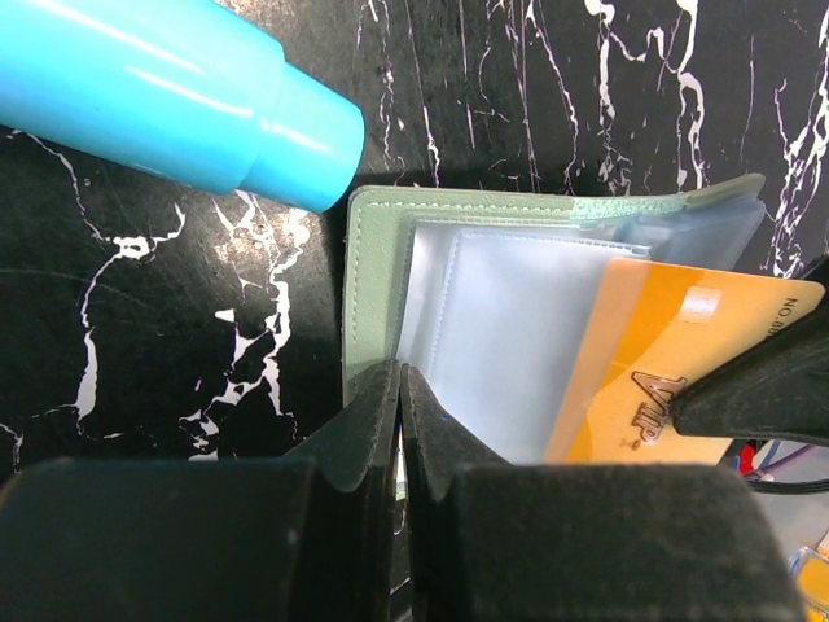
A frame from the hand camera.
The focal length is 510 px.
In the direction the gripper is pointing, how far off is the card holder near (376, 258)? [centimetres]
1.5cm
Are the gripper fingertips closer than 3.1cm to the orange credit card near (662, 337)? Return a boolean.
False
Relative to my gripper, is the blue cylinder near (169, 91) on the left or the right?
Left
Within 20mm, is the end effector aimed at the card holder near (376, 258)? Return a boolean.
False
